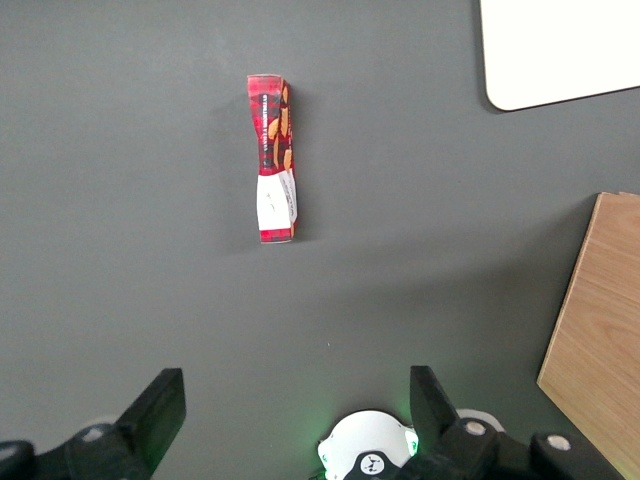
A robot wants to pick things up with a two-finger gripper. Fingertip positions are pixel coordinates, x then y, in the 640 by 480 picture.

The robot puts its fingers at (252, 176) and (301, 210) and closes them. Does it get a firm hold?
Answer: Yes

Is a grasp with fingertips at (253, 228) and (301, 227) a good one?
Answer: No

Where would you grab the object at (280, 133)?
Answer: [[243, 186], [295, 143]]

